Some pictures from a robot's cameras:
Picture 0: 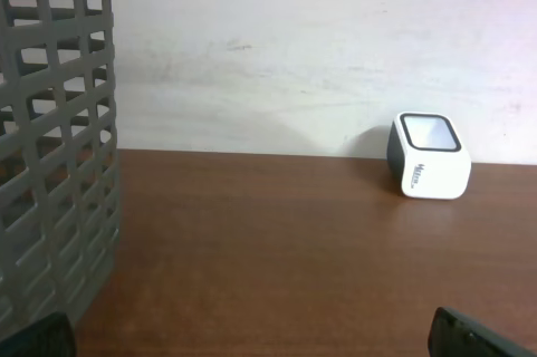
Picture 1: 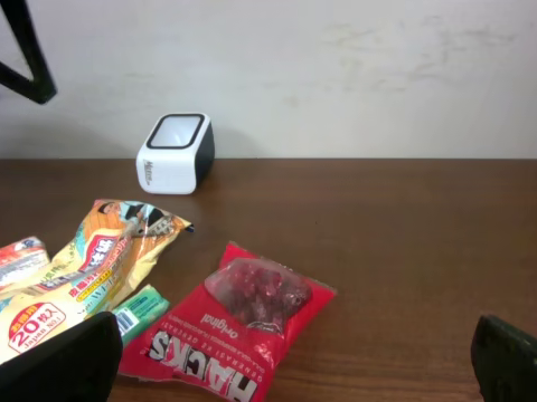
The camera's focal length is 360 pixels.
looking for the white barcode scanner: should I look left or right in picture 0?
Right
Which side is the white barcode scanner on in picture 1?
Left
